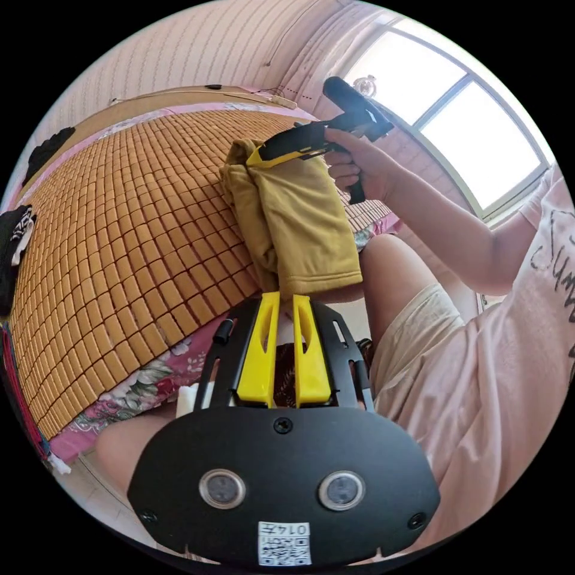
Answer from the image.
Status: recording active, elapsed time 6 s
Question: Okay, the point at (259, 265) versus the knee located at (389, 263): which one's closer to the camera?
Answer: point at (259, 265)

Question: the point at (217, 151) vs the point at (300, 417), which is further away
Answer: point at (217, 151)

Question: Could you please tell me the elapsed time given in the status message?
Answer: 6 s

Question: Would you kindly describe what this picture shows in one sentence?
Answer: A fisheye view shows a person in a pale pink top beside a bed covered with a tan tiled mat, using a hand-held black and yellow gripper to hold a mustard-coloured cloth, with another such gripper in the foreground.

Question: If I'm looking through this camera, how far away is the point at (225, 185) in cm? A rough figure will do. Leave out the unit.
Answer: 26

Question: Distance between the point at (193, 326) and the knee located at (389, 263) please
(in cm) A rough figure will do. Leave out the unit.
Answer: 39

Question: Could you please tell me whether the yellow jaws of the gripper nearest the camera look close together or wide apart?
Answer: Close together

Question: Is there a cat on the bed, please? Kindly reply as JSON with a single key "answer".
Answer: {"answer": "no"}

